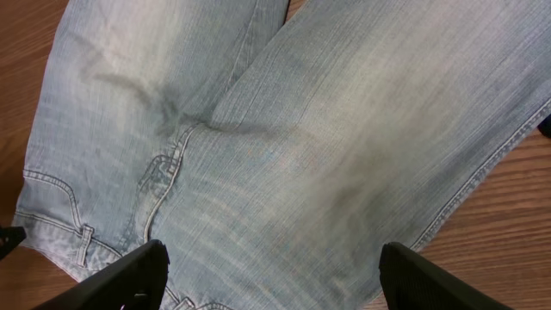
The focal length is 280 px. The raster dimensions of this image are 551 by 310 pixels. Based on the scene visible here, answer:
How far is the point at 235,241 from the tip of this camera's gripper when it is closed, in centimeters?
20.1

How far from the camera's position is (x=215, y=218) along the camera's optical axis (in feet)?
0.95

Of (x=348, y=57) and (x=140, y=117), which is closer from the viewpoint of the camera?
(x=348, y=57)

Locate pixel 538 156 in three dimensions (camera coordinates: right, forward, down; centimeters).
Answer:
(20.7, 21.6, 0.2)

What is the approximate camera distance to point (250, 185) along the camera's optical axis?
0.913 ft

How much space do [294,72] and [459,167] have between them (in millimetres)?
164

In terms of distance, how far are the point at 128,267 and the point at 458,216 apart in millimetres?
254

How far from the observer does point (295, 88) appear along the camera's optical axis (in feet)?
0.86

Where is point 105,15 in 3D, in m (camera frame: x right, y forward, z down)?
(-0.190, 0.314, -0.158)

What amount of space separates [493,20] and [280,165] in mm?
207

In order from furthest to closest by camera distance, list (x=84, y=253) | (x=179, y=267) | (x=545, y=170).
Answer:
(x=84, y=253), (x=179, y=267), (x=545, y=170)

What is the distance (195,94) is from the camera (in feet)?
0.96

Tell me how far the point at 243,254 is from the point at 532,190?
0.25m

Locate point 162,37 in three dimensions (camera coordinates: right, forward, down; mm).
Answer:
(-117, 294, -123)

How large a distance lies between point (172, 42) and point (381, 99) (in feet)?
0.71

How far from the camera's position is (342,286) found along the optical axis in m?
0.26

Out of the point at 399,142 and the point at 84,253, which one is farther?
the point at 84,253

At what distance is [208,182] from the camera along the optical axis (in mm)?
290

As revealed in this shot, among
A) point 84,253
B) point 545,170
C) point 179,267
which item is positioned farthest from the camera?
point 84,253

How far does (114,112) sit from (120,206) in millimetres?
108

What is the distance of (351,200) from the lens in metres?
0.26

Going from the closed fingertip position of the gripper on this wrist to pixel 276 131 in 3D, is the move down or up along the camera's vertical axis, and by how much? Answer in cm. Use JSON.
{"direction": "up", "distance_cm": 5.7}

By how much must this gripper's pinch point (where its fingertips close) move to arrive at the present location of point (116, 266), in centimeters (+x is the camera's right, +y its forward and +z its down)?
(-4.0, -2.3, -0.6)

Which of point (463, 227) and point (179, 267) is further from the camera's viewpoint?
point (179, 267)

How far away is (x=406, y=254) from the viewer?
79 mm

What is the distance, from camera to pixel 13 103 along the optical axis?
36.1 centimetres

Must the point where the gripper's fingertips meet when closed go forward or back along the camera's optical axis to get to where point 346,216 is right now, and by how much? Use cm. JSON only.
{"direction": "forward", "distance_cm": 16.3}
